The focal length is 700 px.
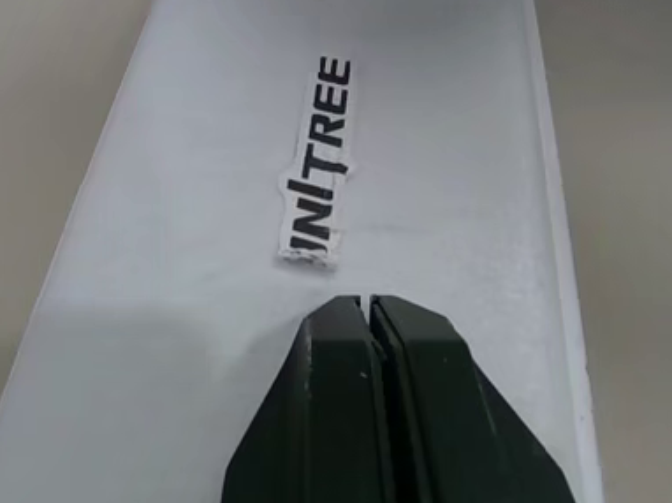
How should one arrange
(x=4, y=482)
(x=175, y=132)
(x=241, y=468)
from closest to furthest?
(x=241, y=468)
(x=4, y=482)
(x=175, y=132)

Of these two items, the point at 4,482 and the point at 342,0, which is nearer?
the point at 4,482

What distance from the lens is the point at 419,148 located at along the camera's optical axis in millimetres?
121

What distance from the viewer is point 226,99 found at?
0.129 metres

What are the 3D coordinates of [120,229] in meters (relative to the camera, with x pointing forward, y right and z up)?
(0.113, -0.035, 0.004)

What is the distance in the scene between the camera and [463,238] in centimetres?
11.1

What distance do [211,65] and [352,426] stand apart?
9.1 centimetres

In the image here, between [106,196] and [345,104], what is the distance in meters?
0.045

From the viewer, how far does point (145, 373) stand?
0.327 ft

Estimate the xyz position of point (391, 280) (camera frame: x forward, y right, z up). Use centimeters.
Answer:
(10.7, 0.8, -0.5)

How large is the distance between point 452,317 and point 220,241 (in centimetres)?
3.8

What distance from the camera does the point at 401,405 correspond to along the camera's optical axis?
2.73 inches

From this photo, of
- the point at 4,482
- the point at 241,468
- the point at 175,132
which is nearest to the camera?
the point at 241,468

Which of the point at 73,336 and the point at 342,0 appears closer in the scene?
the point at 73,336

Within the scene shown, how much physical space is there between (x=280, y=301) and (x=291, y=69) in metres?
0.050

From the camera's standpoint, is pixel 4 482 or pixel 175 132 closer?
pixel 4 482

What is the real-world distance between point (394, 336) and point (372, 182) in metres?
0.044

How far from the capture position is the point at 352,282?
0.107 meters

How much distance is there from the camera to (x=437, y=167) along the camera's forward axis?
4.66 inches

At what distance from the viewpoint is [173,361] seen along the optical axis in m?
0.101

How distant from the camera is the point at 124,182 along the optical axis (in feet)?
0.387

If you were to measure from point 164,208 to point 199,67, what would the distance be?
34mm

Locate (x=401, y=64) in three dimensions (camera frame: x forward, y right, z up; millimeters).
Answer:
(132, 12, 35)
